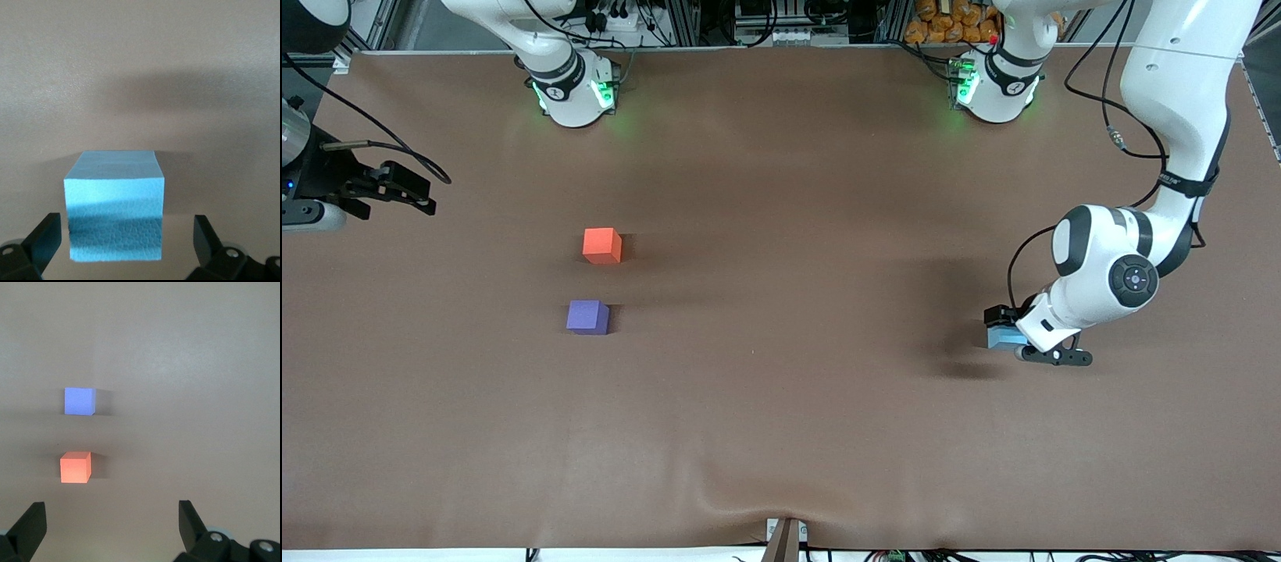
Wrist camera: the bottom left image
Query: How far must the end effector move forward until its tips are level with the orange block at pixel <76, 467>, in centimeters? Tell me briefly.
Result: Something like 36 centimeters.
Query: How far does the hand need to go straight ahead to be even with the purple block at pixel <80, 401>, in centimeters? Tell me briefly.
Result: 35 centimeters along the approach axis.
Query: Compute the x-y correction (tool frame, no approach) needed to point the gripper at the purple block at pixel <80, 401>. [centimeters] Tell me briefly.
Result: Slide 9 centimeters left and 7 centimeters up.
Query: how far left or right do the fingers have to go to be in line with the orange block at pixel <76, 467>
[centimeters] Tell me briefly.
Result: 11 centimeters left or so.
